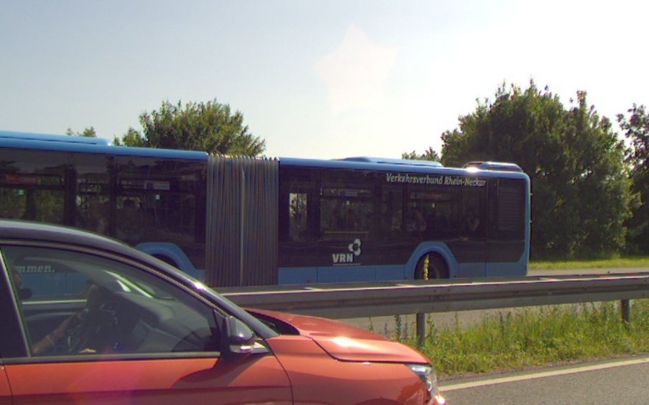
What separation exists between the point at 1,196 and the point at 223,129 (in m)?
27.4

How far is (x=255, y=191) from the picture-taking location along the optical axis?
1417 centimetres

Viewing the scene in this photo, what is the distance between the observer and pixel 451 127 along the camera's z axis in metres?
56.9

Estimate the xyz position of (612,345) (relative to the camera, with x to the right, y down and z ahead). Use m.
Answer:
(3.54, 1.70, 9.33)

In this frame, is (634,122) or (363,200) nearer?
(363,200)

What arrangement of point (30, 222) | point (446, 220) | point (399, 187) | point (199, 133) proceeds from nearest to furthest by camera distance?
point (30, 222) < point (446, 220) < point (399, 187) < point (199, 133)

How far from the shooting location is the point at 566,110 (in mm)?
45297

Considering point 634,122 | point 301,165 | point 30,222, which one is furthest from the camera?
point 634,122

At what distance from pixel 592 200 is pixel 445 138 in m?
10.9

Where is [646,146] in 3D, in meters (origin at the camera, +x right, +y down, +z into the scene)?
(22.58, -3.79, 53.91)

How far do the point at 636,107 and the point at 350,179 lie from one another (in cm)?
4549

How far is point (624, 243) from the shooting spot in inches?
1794

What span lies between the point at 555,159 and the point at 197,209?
32.8 m

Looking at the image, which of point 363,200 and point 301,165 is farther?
point 363,200

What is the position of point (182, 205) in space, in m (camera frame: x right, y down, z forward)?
(-3.13, 0.06, 15.71)

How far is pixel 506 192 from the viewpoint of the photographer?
61.6ft

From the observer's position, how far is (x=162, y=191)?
14100 millimetres

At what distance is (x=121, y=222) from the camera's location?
48.8 feet

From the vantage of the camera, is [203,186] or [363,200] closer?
[203,186]

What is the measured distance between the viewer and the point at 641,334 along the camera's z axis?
32.5 feet

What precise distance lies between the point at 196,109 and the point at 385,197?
25.0m

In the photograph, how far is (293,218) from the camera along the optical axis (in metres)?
14.8

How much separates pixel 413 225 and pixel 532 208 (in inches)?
118
